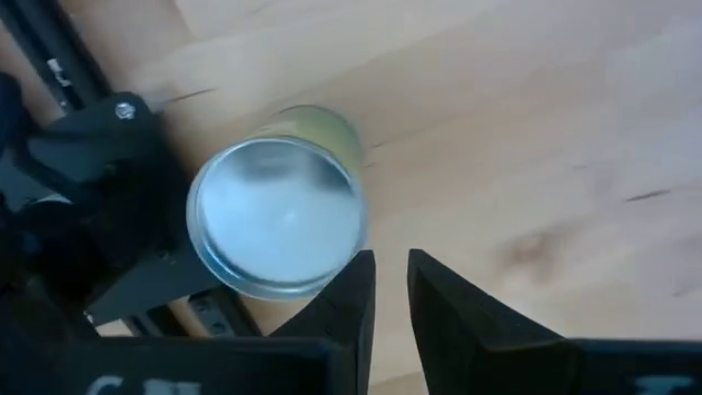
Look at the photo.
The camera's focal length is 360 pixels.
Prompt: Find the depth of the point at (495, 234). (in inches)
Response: 9.7 in

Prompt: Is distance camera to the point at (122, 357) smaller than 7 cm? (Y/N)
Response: Y

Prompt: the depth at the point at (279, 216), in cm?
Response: 13.2 cm

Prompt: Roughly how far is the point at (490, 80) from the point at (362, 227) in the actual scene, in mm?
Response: 132 mm

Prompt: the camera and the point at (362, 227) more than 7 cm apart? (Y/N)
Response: Y

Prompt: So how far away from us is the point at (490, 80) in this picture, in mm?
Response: 209 mm

